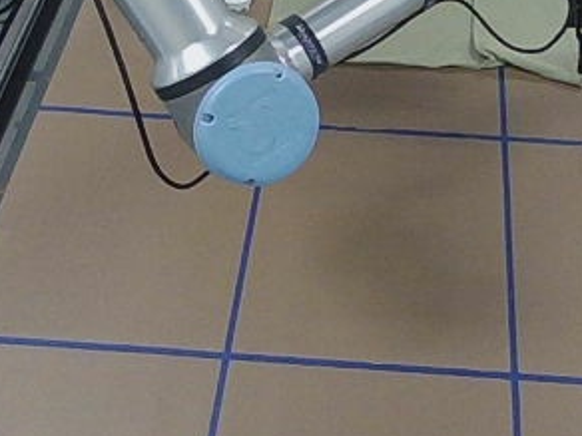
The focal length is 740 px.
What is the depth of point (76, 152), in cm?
122.2
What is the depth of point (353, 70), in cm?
132.1
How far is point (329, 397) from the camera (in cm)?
99.2
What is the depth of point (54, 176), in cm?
119.4
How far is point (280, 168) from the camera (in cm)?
68.0
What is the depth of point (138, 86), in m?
1.305
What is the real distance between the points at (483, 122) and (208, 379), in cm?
60.7
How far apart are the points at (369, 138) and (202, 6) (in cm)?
62.2
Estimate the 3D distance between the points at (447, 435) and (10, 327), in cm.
63.0
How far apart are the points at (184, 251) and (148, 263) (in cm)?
5.5
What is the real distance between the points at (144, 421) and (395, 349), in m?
0.349
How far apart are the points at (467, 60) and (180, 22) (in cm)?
77.4
